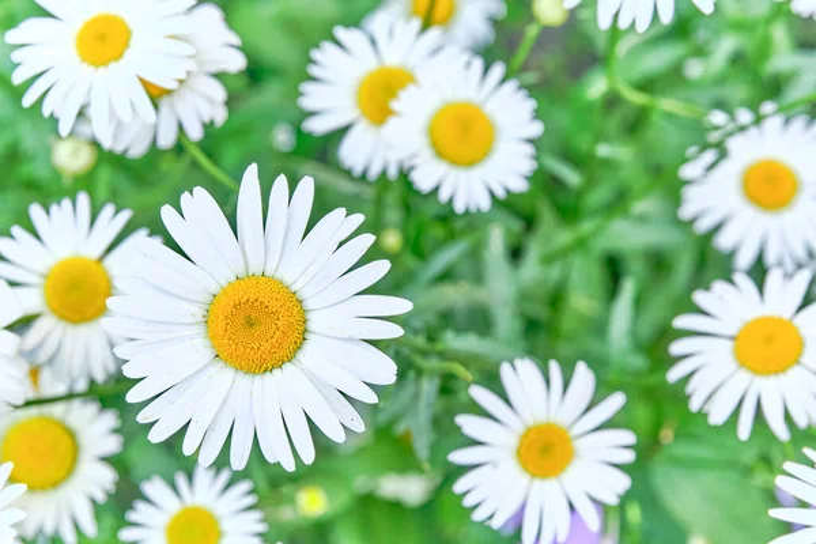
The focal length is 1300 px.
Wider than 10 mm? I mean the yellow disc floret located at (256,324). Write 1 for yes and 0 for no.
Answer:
1
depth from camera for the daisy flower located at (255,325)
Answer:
about 262 mm
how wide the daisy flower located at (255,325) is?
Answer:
about 59 mm
